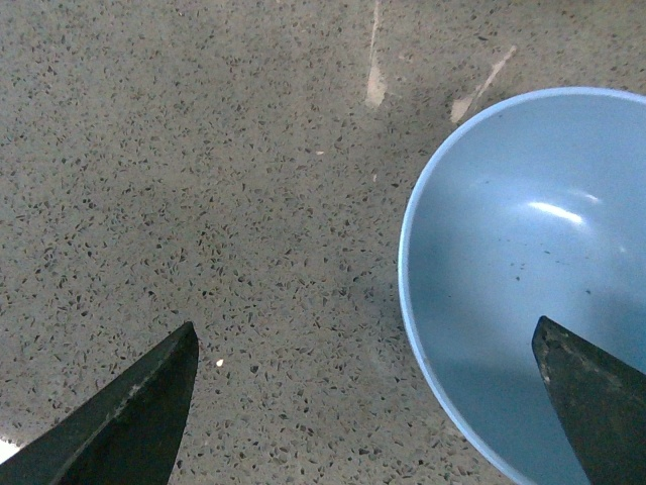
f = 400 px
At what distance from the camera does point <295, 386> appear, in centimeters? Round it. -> The camera is 16 cm from point <295, 386>.
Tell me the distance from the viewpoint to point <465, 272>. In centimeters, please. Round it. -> About 17 cm from the camera.
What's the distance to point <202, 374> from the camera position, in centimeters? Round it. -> It's 16 cm away.
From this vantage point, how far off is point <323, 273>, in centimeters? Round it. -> Roughly 17 cm.
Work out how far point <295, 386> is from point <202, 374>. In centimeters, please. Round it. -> I get 4 cm.
